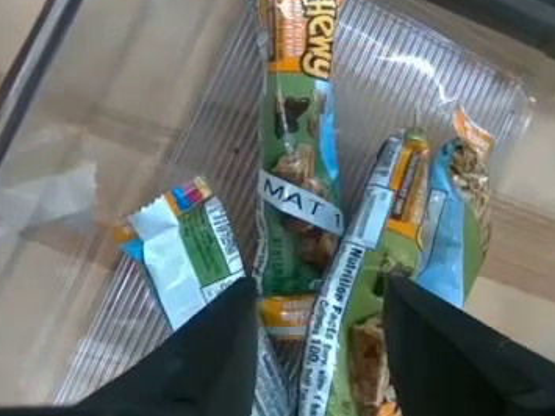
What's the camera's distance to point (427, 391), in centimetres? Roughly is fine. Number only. 8
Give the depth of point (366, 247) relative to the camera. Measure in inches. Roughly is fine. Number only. 6
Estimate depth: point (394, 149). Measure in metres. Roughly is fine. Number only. 0.17
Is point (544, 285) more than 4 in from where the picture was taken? Yes
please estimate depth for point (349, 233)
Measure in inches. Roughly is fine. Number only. 7
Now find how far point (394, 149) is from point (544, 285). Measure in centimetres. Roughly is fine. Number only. 10
